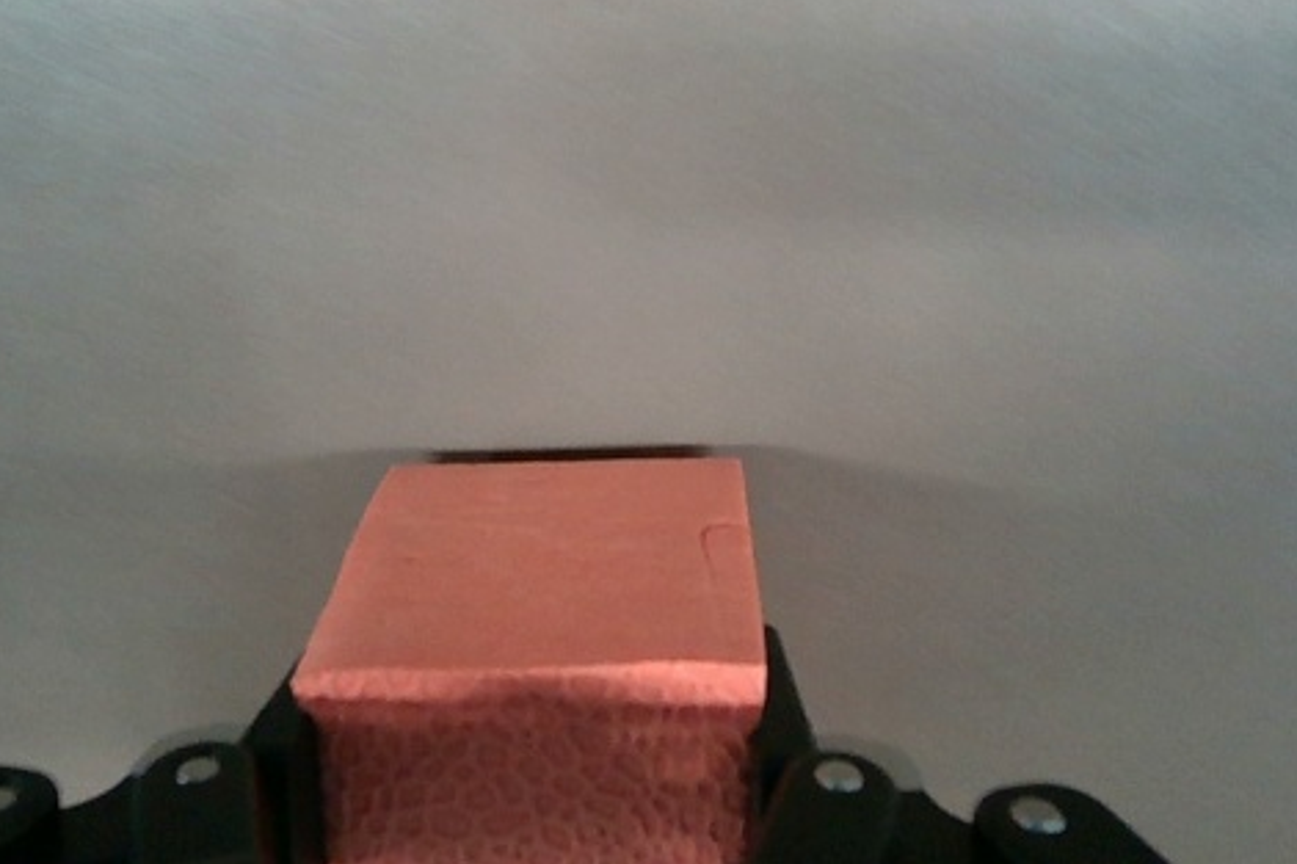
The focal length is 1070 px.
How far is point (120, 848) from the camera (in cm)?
10.7
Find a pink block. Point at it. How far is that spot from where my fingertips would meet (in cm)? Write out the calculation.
Where the fingertips would meet: at (548, 708), depth ≈ 16.4 cm
Pink block: at (531, 680), depth ≈ 12.6 cm
Ahead = object depth - fingertip depth = 12.6 - 16.4 = -3.8 cm
Right of the fingertips ≈ 0.0 cm
Down from the fingertips ≈ -1.8 cm
Distance = √(ahead² + right² + down²) = √((-3.8)² + 0.0² + (-1.8)²) = 4.2 cm
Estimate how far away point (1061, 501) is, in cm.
18.9
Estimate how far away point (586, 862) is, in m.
0.131
